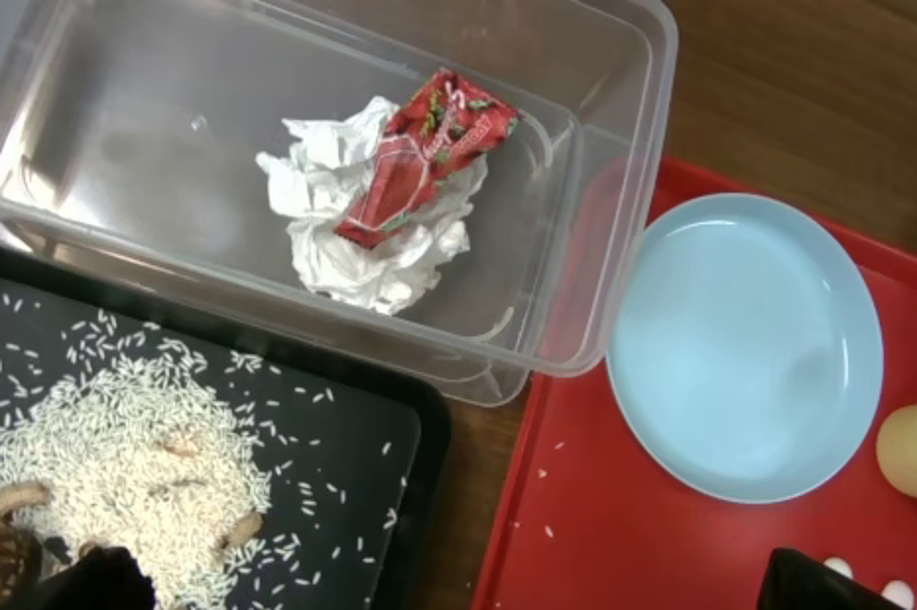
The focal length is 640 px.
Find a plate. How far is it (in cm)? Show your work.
Location: (744, 355)
Edges: (706, 492), (796, 208)
Apparent span = √((796 - 706)² + (492 - 208)²) = 298 px
Physical span ≈ 18.5 cm
Distance = focal length · physical span / apparent span = 640 · 18.5 / 298 = 39.7 cm
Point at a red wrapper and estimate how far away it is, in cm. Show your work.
Location: (457, 121)
Edges: (385, 128), (439, 185)
Apparent span = √((439 - 385)² + (185 - 128)²) = 79 px
Physical span ≈ 4.1 cm
Distance = focal length · physical span / apparent span = 640 · 4.1 / 79 = 33.2 cm
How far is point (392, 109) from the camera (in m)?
0.341
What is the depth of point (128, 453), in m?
0.320
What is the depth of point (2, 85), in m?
0.321
